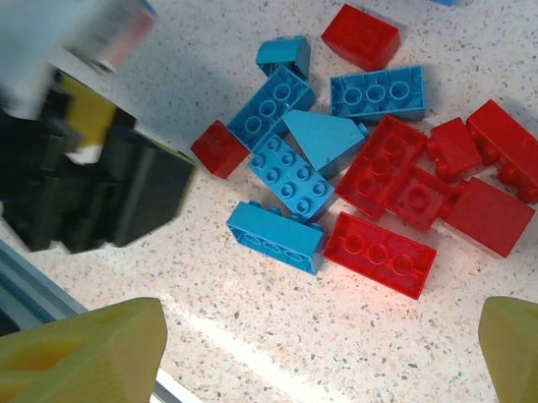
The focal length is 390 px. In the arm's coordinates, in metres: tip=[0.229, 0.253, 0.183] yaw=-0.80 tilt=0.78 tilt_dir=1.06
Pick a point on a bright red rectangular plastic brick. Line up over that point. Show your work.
Bright red rectangular plastic brick: at (525, 162)
Going straight down, the gripper lands at: (391, 297)
Gap right in the image ≈ 0.084 m
Gap up in the image ≈ 0.075 m
Image right, in the arm's axes = (cos(yaw), sin(yaw)) = (cos(-0.80), sin(-0.80)) = (0.697, -0.717)
Image up, in the arm's axes = (-sin(yaw), cos(yaw)) = (0.717, 0.697)
Move = gap right * image right + gap up * image up = 0.084 * (0.697, -0.717) + 0.075 * (0.717, 0.697) = (0.112, -0.008) m
Goal = tip + move = (0.229, 0.253) + (0.112, -0.008) = (0.341, 0.245) m
Length of the move = sqrt(0.112^2 + (-0.008)^2) = 0.112 m
Already lined up (within 0.02 m)? 0.112 >= 0.02, so no
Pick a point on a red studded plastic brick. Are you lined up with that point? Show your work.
Red studded plastic brick: at (379, 254)
Going straight down, the gripper lands at: (391, 297)
Gap right in the image ≈ -0.003 m
Gap up in the image ≈ 0.027 m
Image right, in the arm's axes = (cos(yaw), sin(yaw)) = (cos(-0.80), sin(-0.80)) = (0.697, -0.717)
Image up, in the arm's axes = (-sin(yaw), cos(yaw)) = (0.717, 0.697)
Move = gap right * image right + gap up * image up = -0.003 * (0.697, -0.717) + 0.027 * (0.717, 0.697) = (0.017, 0.021) m
Goal = tip + move = (0.229, 0.253) + (0.017, 0.021) = (0.246, 0.274) m
Length of the move = sqrt(0.017^2 + 0.021^2) = 0.027 m
Lined up (within 0.02 m)? 0.027 >= 0.02, so no
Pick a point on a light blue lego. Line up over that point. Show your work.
Light blue lego: at (293, 243)
Going straight down, the gripper lands at: (391, 297)
Gap right in the image ≈ -0.055 m
Gap up in the image ≈ 0.034 m
Image right, in the arm's axes = (cos(yaw), sin(yaw)) = (cos(-0.80), sin(-0.80)) = (0.697, -0.717)
Image up, in the arm's axes = (-sin(yaw), cos(yaw)) = (0.717, 0.697)
Move = gap right * image right + gap up * image up = -0.055 * (0.697, -0.717) + 0.034 * (0.717, 0.697) = (-0.014, 0.063) m
Goal = tip + move = (0.229, 0.253) + (-0.014, 0.063) = (0.215, 0.316) m
Length of the move = sqrt((-0.014)^2 + 0.063^2) = 0.065 m
Already lined up (within 0.02 m)? 0.065 >= 0.02, so no
